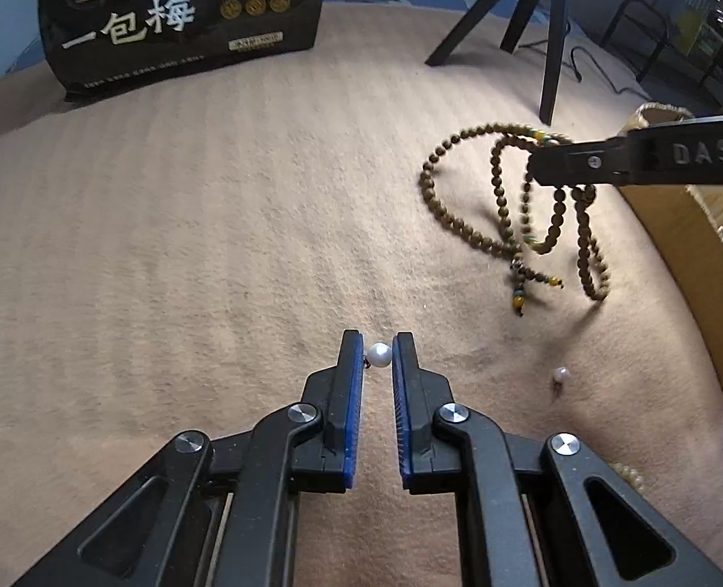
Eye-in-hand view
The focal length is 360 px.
The camera is separated from point x=589, y=299 by 19.2 cm.
Seen from the camera, point x=427, y=0 lies at a depth of 38.6 cm.
Between point x=292, y=436 and point x=624, y=281, the one that lies farther from the camera is point x=624, y=281.
Point x=639, y=338 lies at roughly 18.4 cm from the camera.
Looking at point x=321, y=456 and point x=167, y=25, what sits nearer the lens is point x=321, y=456.
